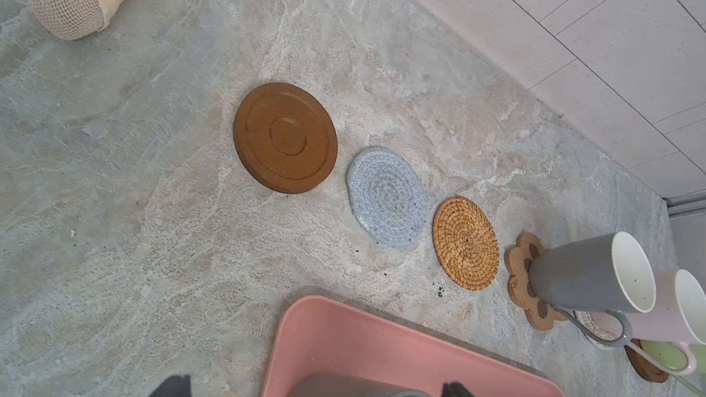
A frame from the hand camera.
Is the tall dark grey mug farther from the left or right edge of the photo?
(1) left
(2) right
(1)
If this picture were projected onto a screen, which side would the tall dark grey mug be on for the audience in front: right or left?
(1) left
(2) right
(2)
